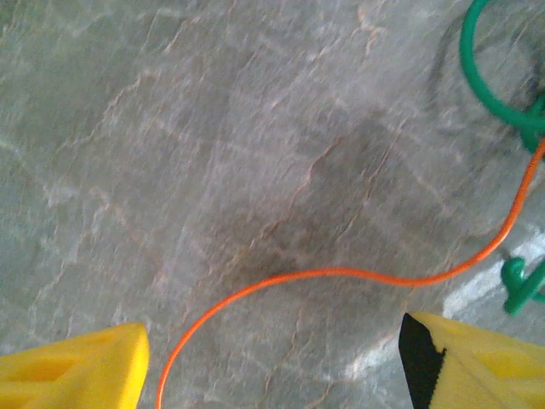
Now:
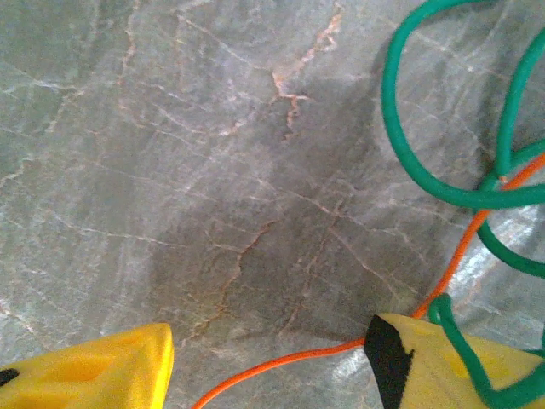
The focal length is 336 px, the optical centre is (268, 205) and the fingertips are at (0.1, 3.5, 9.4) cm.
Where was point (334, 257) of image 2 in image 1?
[394, 170]
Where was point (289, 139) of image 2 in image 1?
[365, 65]
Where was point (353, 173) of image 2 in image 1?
[418, 96]
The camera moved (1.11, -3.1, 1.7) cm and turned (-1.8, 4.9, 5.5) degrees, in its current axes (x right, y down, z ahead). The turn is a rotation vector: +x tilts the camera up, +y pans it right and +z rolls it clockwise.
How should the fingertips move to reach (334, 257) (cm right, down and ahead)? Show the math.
In image 1: (394, 170)
Lens distortion: small
Corrected for the turn = (394, 170) rotated by (1.8, -4.9, -5.5) degrees = (358, 150)
Shift in y = 150 - 257 = -107 px
Pixels from centre = 150 - 205 = -55 px
Depth = (focal length · move down - pixels from centre · move ahead) / shift = (336 · (-3.1) - (-55) · 1.7) / (-107) = (-1041.6 - (-93.5)) / (-107) = -948.1 / (-107) = 8.9 cm
Right of the camera = (x - centre x) · depth / focal length = (334 - 268) · 8.9 / 336 = 1.7 cm
Down from the camera = (y - centre y) · depth / focal length = (257 - 205) · 8.9 / 336 = 1.4 cm
From the fingertips = (right, down, depth) - fingertips = (1.7, 1.4, 8.9) - (0.1, 3.5, 9.4) = (1.6, -2.1, -0.5) cm
Would the fingertips close on that exact spot? no
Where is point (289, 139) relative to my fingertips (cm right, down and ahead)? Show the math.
In image 1: (365, 65)
Lens distortion: small
Corrected for the turn = (365, 65) rotated by (1.8, -4.9, -5.5) degrees = (322, 48)
Shift in y = 48 - 139 = -91 px
Pixels from centre = 48 - 205 = -157 px
Depth = (focal length · move down - pixels from centre · move ahead) / shift = (336 · (-3.1) - (-157) · 1.7) / (-91) = (-1041.6 - (-266.9)) / (-91) = -774.7 / (-91) = 8.5 cm
Right of the camera = (x - centre x) · depth / focal length = (289 - 268) · 8.5 / 336 = 0.5 cm
Down from the camera = (y - centre y) · depth / focal length = (139 - 205) · 8.5 / 336 = -1.7 cm
From the fingertips = (right, down, depth) - fingertips = (0.5, -1.7, 8.5) - (0.1, 3.5, 9.4) = (0.4, -5.2, -0.9) cm
Would the fingertips close on that exact spot? no
